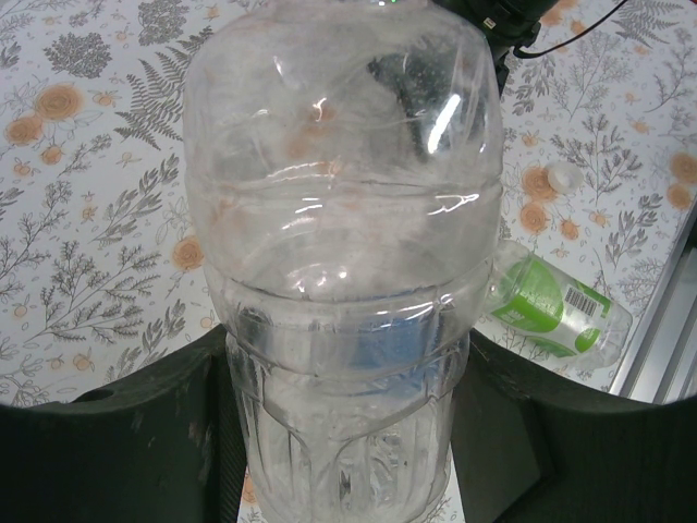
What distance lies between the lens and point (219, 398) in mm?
104

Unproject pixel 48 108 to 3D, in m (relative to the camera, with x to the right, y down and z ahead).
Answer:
(-0.284, -0.148, 0.405)

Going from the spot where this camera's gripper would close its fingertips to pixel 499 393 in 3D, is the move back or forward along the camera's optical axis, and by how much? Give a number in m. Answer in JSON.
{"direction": "back", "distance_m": 0.070}

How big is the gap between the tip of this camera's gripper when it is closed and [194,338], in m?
0.246

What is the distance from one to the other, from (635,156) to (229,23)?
470 mm

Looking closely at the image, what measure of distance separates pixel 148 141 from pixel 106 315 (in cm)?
16.9

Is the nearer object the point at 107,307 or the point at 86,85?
the point at 107,307

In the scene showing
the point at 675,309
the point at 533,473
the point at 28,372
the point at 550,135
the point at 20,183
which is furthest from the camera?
the point at 550,135

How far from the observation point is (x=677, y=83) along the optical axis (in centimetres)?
50.8

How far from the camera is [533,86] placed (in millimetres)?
482

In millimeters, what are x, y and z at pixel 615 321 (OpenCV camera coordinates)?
(219, 48, 341)

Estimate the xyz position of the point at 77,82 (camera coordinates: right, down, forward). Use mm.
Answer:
(-264, -178, 417)

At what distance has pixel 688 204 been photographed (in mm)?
455

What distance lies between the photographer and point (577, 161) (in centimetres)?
45.5

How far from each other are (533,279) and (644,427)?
1.063 ft

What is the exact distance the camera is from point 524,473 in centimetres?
6.9

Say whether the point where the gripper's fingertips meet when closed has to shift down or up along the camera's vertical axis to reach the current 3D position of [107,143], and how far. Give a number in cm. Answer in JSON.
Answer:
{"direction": "up", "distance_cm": 13.2}

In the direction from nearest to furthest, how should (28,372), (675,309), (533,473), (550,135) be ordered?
(533,473), (28,372), (675,309), (550,135)

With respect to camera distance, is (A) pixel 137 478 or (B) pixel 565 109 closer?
(A) pixel 137 478

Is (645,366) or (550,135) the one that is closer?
(645,366)

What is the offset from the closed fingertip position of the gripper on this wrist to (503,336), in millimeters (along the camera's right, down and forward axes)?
(143, 48, 235)

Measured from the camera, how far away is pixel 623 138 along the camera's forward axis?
472 millimetres

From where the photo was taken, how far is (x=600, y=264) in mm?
420

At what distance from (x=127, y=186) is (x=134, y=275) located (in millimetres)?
86

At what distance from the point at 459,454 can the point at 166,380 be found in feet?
0.258

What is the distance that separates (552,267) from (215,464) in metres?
0.327

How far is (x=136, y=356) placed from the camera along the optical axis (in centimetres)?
34.5
